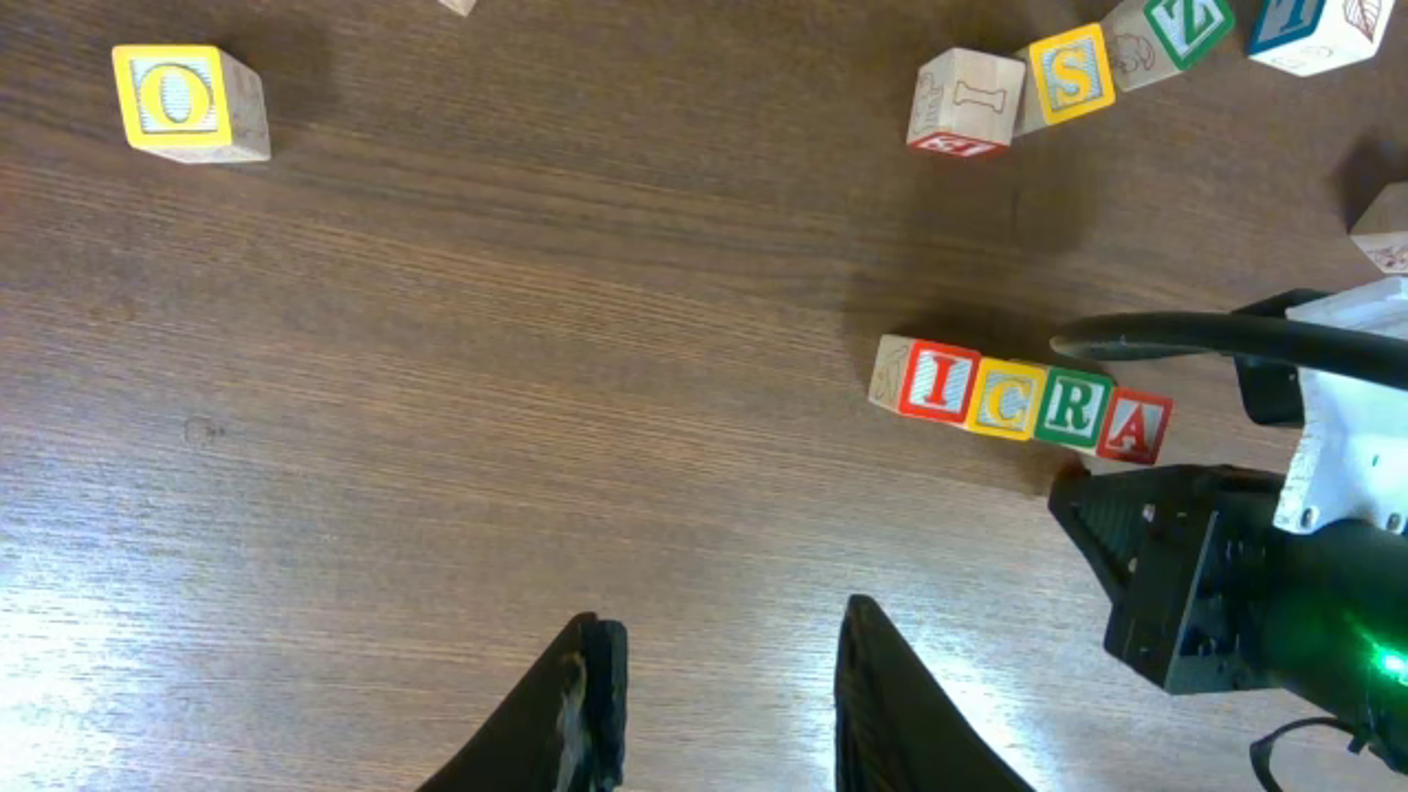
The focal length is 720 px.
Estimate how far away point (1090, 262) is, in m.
0.313
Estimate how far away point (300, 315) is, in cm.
26.6
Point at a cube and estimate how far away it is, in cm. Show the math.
Location: (920, 381)
Edge pixels: (873, 370), (970, 389)
Span in the image = sqrt((970 - 873)^2 + (389 - 370)^2) = 99 px
Actual span ≈ 3.9 cm
Depth = focal length * actual span / span in the image = 720 * 3.9 / 99 = 28.4 cm
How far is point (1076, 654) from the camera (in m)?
0.344
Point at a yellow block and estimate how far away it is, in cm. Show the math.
Location: (1008, 388)
Edge pixels: (997, 437), (1015, 365)
Span in the image = sqrt((1015 - 997)^2 + (437 - 365)^2) = 74 px
Actual span ≈ 3.0 cm
Depth = focal length * actual span / span in the image = 720 * 3.0 / 74 = 29.2 cm
